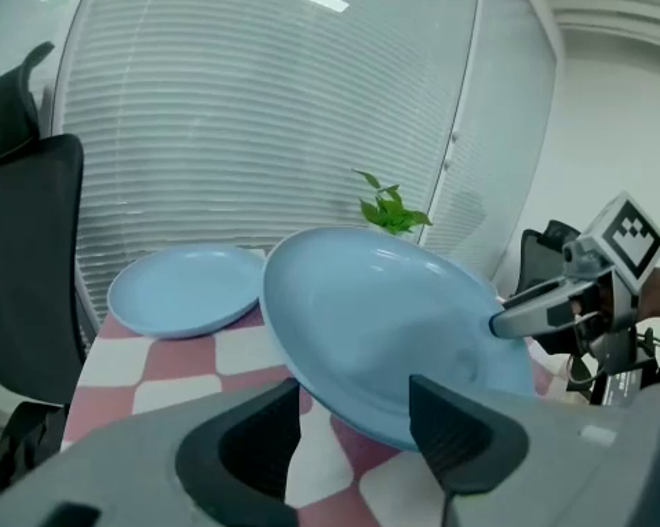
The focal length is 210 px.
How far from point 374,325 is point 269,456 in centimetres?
10.6

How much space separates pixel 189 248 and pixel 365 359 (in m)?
0.399

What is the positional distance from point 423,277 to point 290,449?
176 millimetres

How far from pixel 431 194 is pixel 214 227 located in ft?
2.374

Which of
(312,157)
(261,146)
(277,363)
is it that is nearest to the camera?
(277,363)

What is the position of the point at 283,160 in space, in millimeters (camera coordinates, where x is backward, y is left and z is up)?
(-480, 116, 250)

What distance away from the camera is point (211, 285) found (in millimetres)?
331

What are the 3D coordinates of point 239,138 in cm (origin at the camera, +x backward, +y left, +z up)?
(-41.7, 20.6, 27.8)

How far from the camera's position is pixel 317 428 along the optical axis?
0.158 metres

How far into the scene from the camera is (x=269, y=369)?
0.696ft

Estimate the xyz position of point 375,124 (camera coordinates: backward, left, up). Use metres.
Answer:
(-0.523, -0.119, 0.397)

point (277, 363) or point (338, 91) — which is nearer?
point (277, 363)

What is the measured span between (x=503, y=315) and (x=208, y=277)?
42.6 cm

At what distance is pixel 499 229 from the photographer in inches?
43.00

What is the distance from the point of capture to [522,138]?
0.820 m

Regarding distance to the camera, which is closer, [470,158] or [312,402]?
[312,402]

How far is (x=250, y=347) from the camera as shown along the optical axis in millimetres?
236

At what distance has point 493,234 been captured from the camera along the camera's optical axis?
108.3 cm

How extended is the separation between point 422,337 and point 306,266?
0.343 ft

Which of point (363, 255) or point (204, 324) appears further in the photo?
point (204, 324)

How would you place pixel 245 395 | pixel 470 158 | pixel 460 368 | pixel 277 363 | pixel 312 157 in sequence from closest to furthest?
pixel 245 395 → pixel 460 368 → pixel 277 363 → pixel 312 157 → pixel 470 158

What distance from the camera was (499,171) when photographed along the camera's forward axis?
84.1cm

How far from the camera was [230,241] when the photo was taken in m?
0.509
